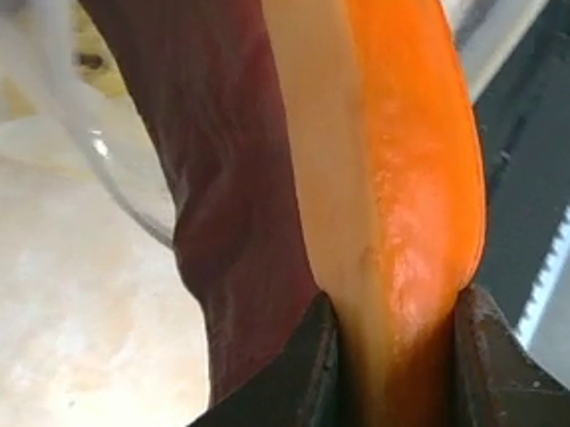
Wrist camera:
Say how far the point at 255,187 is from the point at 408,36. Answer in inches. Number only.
1.6
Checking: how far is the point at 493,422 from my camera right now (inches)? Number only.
3.5
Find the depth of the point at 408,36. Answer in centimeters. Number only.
13.6
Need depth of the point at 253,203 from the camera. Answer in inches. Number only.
6.2
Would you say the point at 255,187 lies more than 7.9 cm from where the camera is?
Yes.
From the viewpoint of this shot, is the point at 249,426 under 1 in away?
No.
